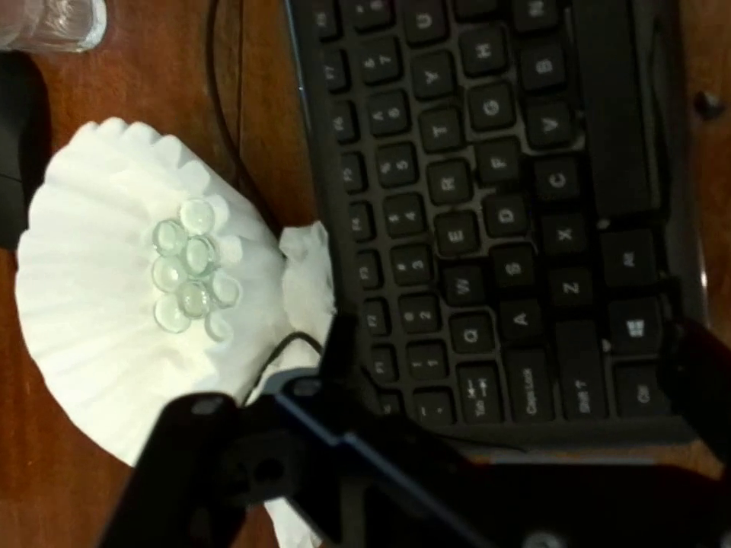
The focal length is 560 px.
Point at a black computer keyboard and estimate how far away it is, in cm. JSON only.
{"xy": [497, 116], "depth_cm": 19.3}
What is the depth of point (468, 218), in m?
0.202
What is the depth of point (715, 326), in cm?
20.1
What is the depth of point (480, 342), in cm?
20.8
